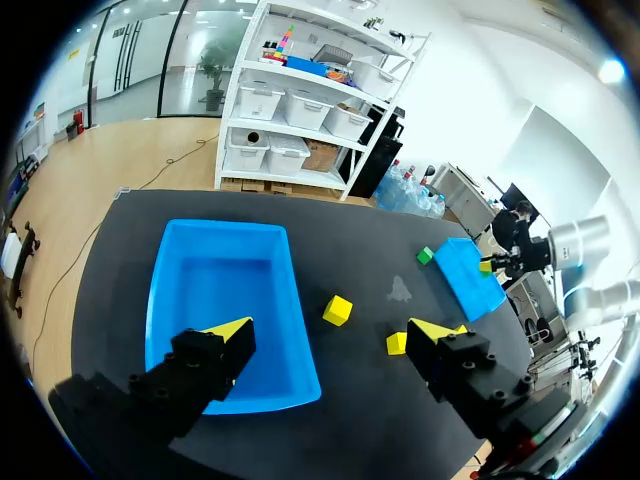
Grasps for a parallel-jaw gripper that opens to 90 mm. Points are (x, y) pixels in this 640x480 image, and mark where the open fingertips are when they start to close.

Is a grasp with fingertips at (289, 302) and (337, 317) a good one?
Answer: No

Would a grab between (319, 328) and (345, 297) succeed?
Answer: Yes

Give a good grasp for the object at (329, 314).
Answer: [[319, 305], [349, 320]]

